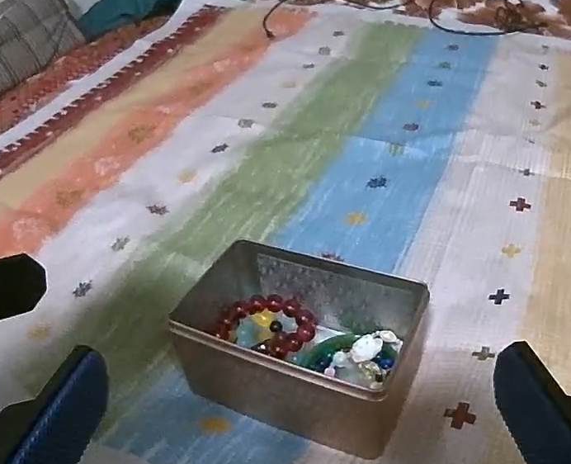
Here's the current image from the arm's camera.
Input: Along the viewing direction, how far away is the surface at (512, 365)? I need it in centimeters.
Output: 10 centimeters
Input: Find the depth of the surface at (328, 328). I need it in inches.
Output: 14 inches
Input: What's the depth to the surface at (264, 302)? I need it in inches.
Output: 15 inches
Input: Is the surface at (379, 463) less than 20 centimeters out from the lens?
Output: nope
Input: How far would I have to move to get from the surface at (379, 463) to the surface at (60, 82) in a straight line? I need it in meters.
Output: 0.83 meters
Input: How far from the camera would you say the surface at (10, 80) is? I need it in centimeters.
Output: 84 centimeters
